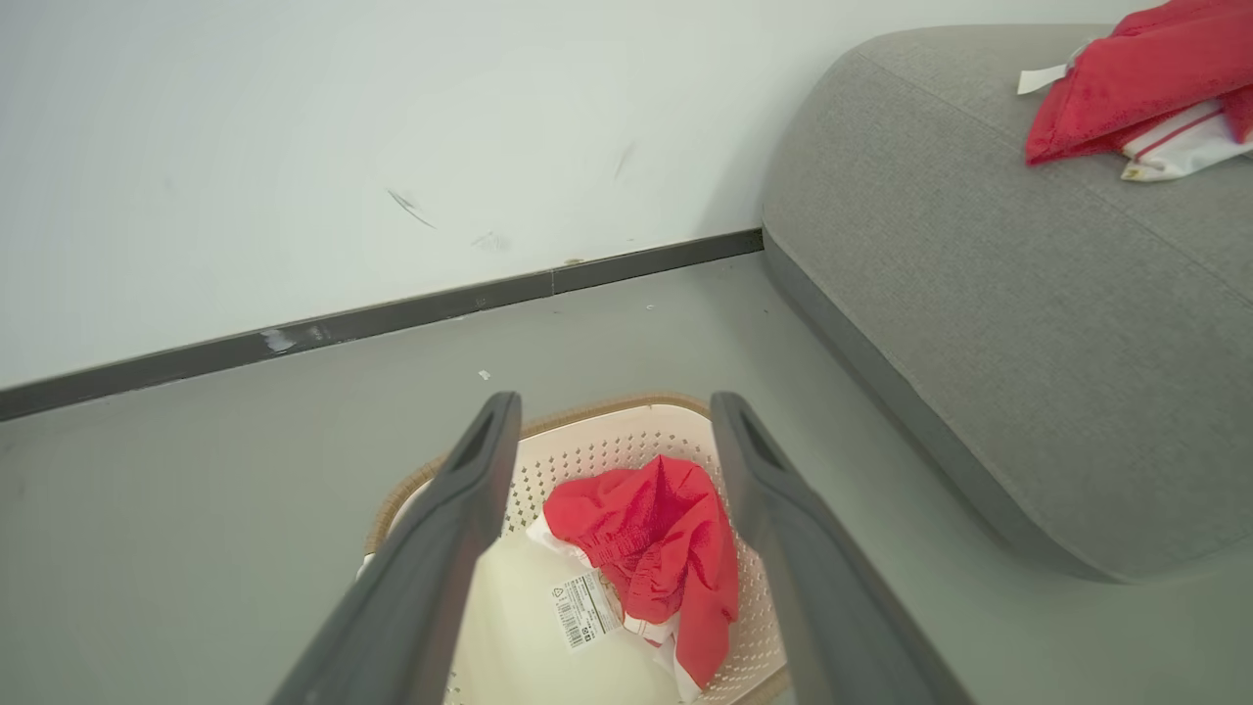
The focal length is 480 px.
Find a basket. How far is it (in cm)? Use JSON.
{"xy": [515, 667], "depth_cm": 38.7}
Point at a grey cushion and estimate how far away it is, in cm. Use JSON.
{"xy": [1029, 295], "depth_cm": 35.9}
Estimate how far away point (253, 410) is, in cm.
54.2
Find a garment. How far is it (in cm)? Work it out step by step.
Pixel: (637, 522)
Opposite edges: (593, 477), (730, 623)
Size in the image = sqrt((730 - 593)^2 + (623 - 477)^2) = 200 px
True size: about 15.7 cm
Distance from the camera = focal length * true size / size in the image = 480 * 15.7 / 200 = 37.7 cm
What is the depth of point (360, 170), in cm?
48.5
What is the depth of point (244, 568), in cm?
42.9
